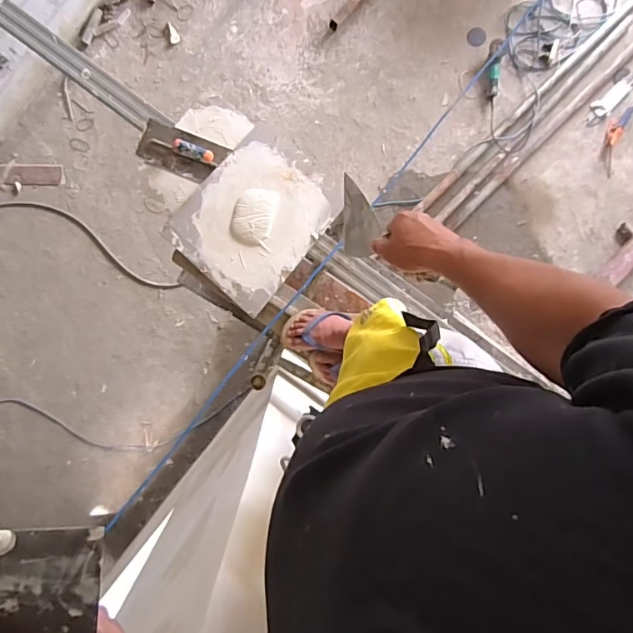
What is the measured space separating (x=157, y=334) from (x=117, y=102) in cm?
154.8

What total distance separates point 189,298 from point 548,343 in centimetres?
240.6

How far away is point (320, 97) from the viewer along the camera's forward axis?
262.4 centimetres

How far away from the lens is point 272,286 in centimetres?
139.2

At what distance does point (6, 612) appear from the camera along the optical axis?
1.134 feet

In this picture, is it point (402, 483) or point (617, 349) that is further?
point (617, 349)

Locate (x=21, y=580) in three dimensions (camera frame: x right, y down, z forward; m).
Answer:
(-0.211, 0.185, 0.341)

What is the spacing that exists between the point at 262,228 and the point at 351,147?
1459 mm

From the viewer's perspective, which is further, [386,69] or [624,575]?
[386,69]

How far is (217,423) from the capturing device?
108.07 inches

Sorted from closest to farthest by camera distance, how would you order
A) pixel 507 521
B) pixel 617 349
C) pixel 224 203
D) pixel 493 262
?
pixel 507 521 < pixel 617 349 < pixel 493 262 < pixel 224 203

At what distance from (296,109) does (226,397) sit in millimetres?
1676

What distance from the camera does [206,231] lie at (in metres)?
1.353

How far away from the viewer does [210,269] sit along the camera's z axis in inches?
54.16

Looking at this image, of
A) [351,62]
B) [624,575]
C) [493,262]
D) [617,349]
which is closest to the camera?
[624,575]

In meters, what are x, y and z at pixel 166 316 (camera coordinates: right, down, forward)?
(-0.861, -0.014, 2.676)

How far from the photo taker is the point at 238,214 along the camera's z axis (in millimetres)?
1357

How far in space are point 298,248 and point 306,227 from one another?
6.5cm

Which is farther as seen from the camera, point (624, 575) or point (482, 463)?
point (482, 463)

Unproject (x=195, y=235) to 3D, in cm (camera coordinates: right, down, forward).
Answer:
(-35.9, -24.4, 137.2)

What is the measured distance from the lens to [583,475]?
0.180 metres

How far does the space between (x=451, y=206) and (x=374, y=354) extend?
215.6cm

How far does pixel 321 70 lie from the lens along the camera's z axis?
262.4 centimetres
